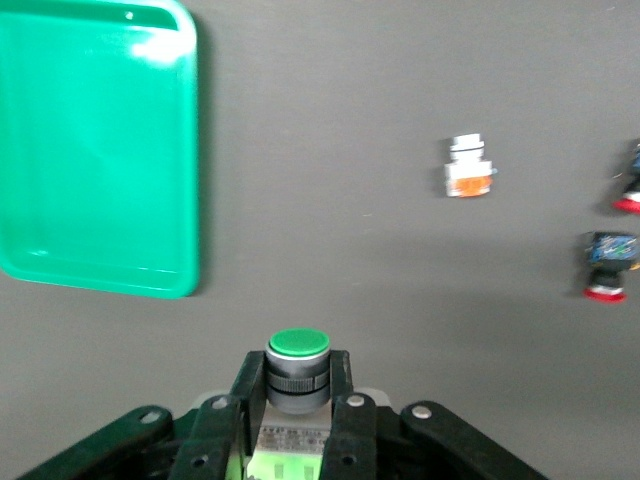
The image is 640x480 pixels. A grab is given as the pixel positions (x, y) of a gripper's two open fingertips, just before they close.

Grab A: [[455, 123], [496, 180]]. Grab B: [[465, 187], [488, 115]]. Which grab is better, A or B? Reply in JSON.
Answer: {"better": "A", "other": "finger_hits_object"}

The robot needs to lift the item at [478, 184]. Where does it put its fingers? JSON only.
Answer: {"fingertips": [[438, 166], [494, 163]]}

